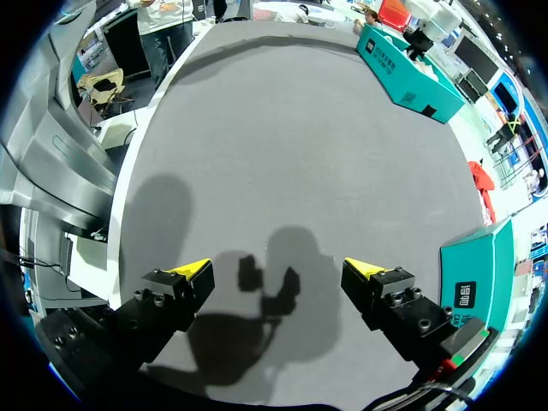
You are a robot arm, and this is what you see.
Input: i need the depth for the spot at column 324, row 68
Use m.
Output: 0.408 meters from the camera.
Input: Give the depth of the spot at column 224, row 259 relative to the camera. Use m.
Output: 0.233 meters or so.
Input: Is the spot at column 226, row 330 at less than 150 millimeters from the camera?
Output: nope
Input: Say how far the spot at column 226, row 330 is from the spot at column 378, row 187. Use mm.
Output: They're about 337 millimeters apart.
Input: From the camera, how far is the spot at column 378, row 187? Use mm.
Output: About 288 millimeters from the camera.
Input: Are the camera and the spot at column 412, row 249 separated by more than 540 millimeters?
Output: nope
